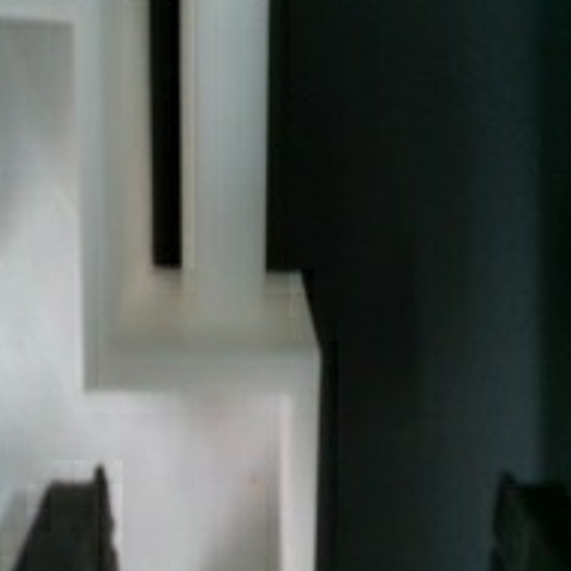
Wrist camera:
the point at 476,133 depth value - 10.1 centimeters
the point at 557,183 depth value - 10.4 centimeters
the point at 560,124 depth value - 10.2 centimeters
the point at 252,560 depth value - 10.7 centimeters
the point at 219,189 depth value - 8.1 centimeters
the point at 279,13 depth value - 9.4 centimeters
